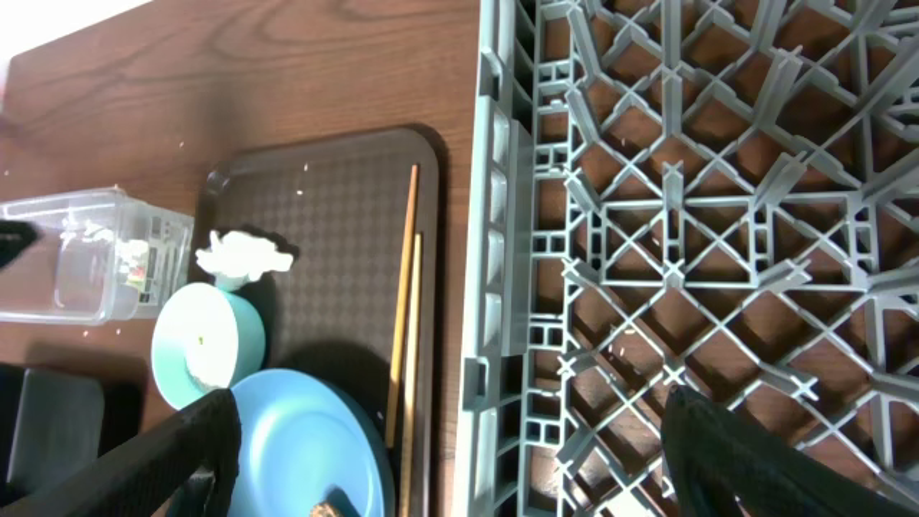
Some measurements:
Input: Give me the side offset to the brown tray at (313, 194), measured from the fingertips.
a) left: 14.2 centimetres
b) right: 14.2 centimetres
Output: a
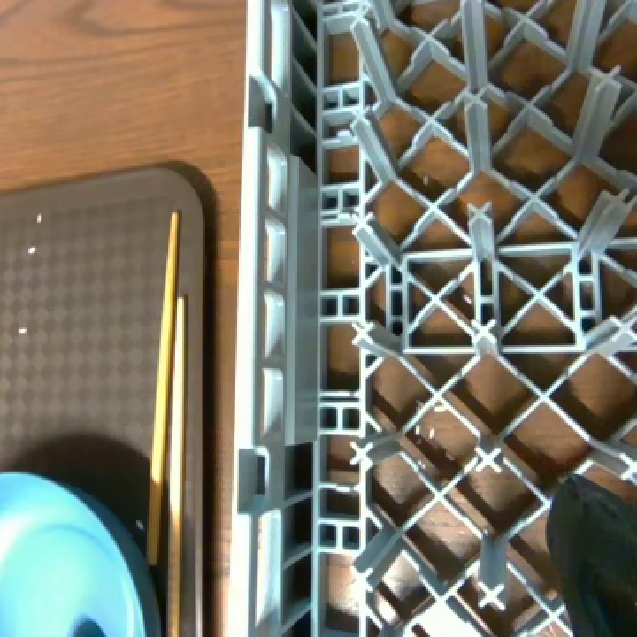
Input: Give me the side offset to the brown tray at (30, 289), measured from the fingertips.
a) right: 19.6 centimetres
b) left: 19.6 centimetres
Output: b
